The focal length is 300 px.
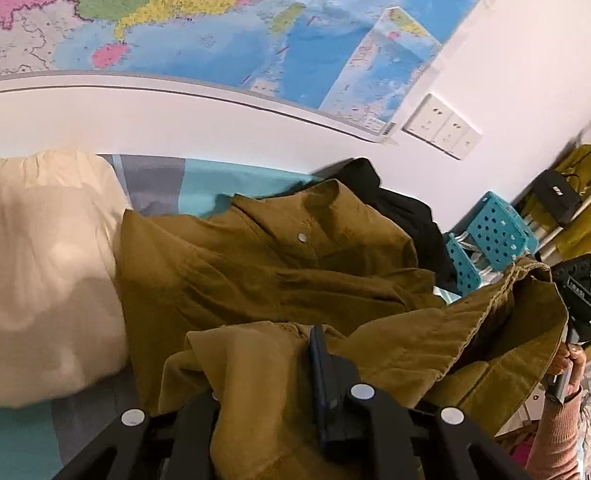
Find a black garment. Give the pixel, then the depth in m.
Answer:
(403, 212), 0.558 m

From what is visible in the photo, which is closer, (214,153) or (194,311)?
(194,311)

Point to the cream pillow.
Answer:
(6, 269)

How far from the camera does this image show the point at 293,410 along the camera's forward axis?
0.253 feet

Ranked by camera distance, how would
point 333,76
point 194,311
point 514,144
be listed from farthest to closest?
point 514,144 → point 333,76 → point 194,311

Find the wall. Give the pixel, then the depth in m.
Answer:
(504, 78), 0.432 m

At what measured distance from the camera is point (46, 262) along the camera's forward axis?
0.531 ft

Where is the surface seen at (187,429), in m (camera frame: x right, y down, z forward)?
(-0.028, 0.049, 0.061)

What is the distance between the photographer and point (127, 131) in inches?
11.80

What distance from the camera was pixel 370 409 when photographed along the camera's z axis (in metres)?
0.068

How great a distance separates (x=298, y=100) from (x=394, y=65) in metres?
0.158

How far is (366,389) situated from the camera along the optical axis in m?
0.077

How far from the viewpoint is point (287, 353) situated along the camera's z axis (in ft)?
0.312

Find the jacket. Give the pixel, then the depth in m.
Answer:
(269, 269), 0.302 m

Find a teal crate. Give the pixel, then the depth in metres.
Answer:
(497, 236), 0.828 metres

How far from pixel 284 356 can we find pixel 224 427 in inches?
1.35

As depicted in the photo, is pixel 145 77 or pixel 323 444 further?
pixel 145 77

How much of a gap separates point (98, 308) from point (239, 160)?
0.291 metres

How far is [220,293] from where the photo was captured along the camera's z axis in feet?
0.837

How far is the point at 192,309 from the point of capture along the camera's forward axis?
23.2cm

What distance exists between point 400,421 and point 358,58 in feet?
1.328

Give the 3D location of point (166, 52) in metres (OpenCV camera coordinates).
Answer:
(-0.134, -0.203, 0.245)
